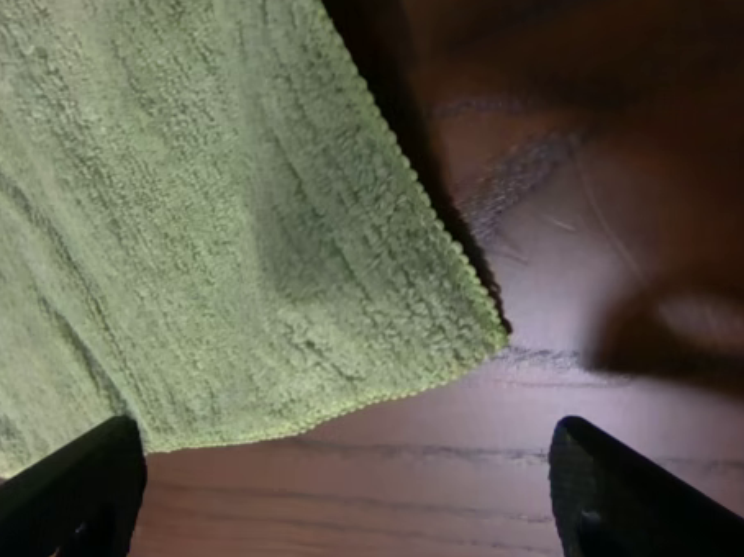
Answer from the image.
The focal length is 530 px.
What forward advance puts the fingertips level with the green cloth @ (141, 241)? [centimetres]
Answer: 7.5
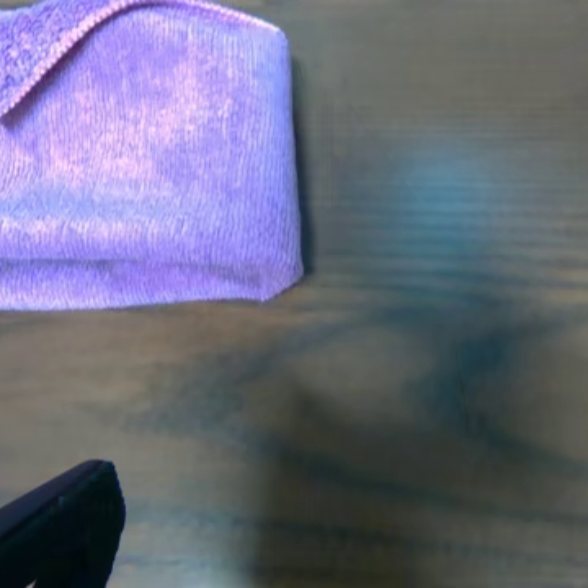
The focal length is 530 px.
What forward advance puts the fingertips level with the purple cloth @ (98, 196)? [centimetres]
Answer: 12.2
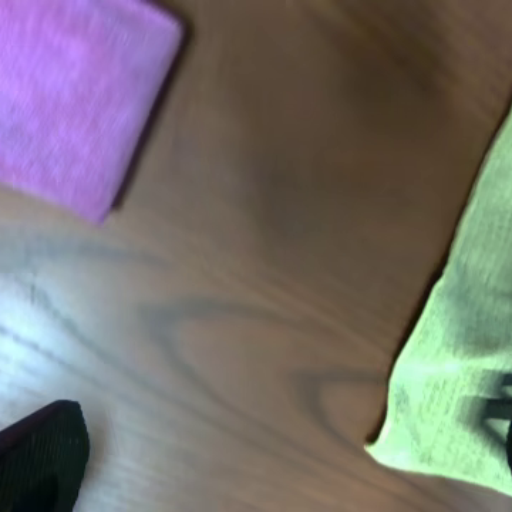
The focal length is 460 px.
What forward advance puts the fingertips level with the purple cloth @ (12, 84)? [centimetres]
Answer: 17.6
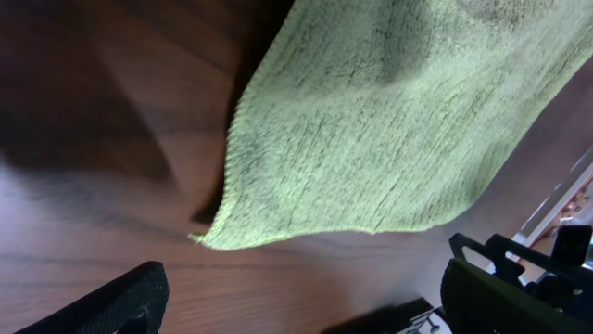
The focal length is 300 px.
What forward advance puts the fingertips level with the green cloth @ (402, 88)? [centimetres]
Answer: 8.6
